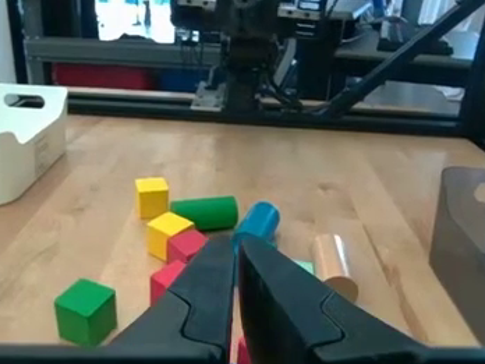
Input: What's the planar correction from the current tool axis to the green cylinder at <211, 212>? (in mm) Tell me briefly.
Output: Shift 7 mm to the right and 115 mm down.
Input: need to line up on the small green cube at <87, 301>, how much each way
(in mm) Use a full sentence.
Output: In its own frame, the gripper should go toward the small green cube at <87, 301> by 79 mm to the left and 119 mm down.
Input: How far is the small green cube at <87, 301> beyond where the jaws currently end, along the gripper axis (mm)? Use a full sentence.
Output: For the fingertips to be even with the small green cube at <87, 301>, the arm must advance 154 mm.
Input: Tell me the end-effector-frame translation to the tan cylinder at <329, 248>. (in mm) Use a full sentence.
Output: The gripper should go 100 mm to the right, 119 mm down and 228 mm forward.
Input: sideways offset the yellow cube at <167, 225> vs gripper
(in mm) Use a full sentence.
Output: The lateral move that lines the hand up with the yellow cube at <167, 225> is 32 mm to the left.
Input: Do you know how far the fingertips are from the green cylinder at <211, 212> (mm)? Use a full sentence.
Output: The distance from the fingertips to the green cylinder at <211, 212> is 314 mm.
